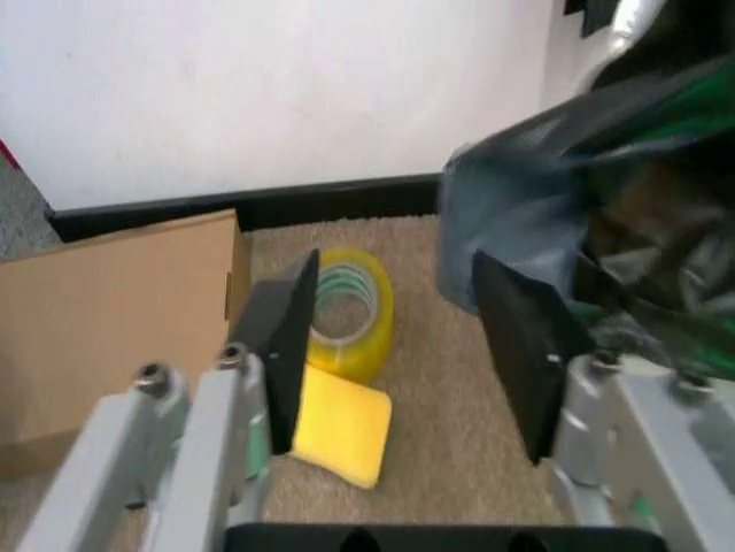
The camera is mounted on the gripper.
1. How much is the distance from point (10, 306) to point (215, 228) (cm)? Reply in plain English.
The Euclidean distance from point (10, 306) to point (215, 228) measures 22.9 cm.
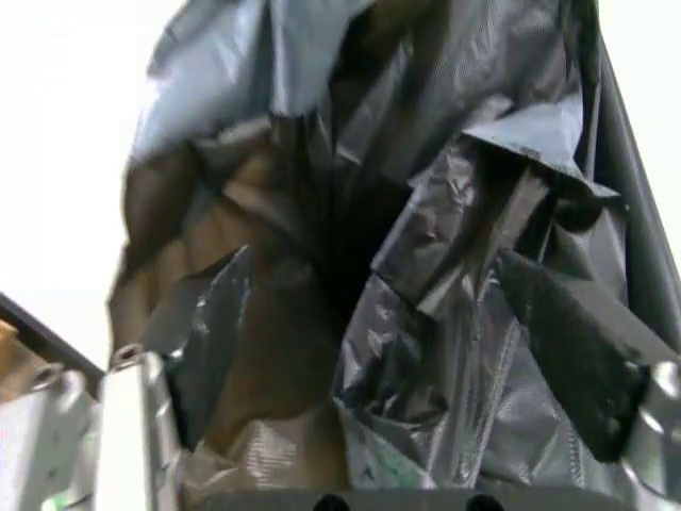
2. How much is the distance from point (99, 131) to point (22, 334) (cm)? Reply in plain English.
The Euclidean distance from point (99, 131) to point (22, 334) measures 32.7 cm.
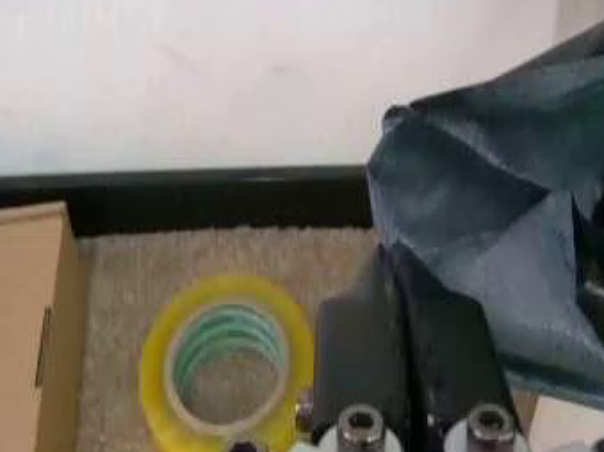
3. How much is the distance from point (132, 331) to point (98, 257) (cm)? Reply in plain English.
The Euclidean distance from point (132, 331) to point (98, 257) measures 6.9 cm.
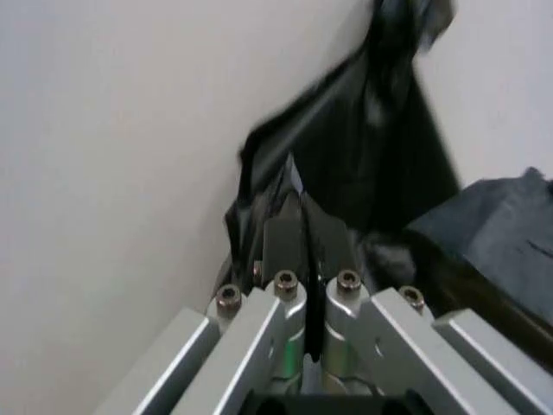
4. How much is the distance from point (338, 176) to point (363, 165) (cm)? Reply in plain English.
The Euclidean distance from point (338, 176) to point (363, 165) measures 3.4 cm.
